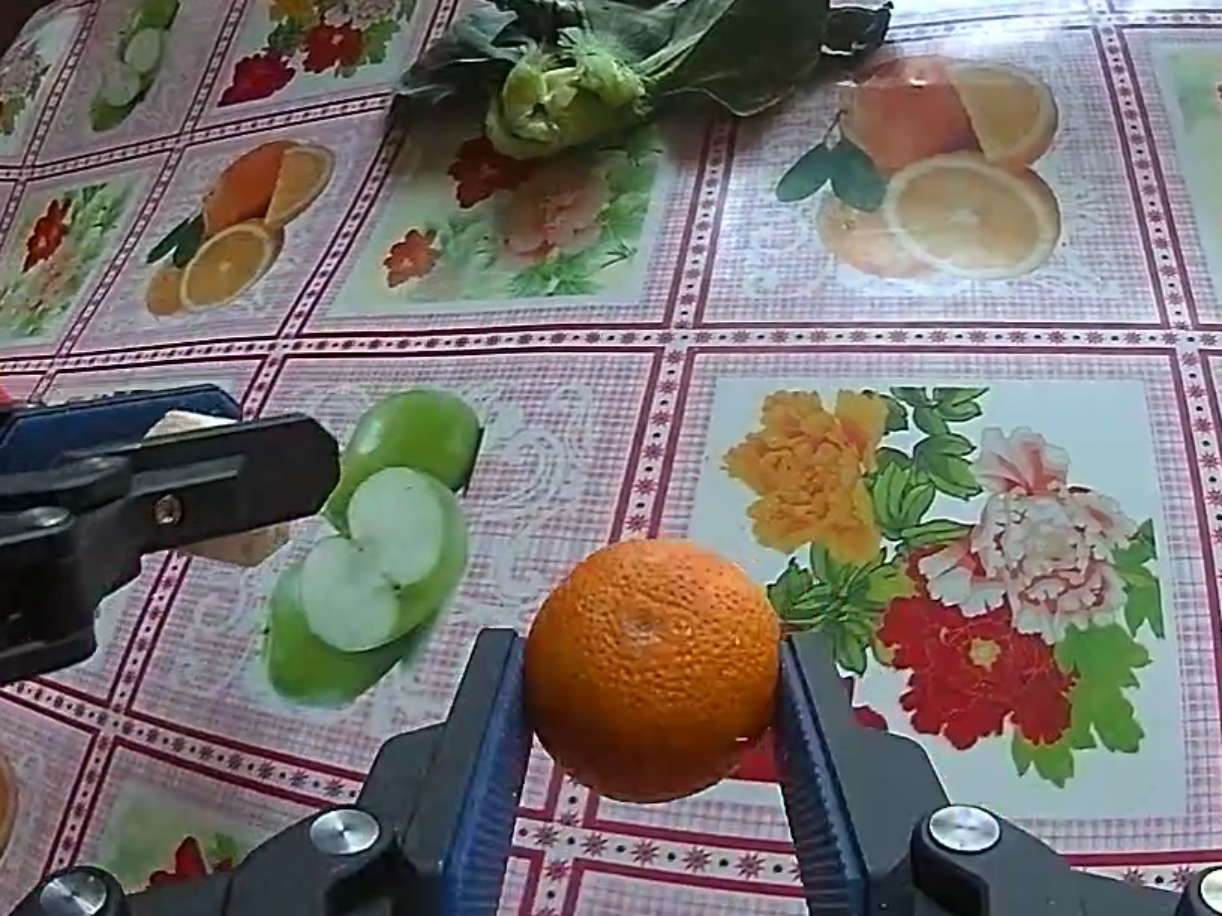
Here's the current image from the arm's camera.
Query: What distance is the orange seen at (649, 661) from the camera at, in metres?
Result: Its depth is about 0.108 metres.
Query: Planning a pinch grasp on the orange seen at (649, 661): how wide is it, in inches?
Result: Looks like 1.2 inches.
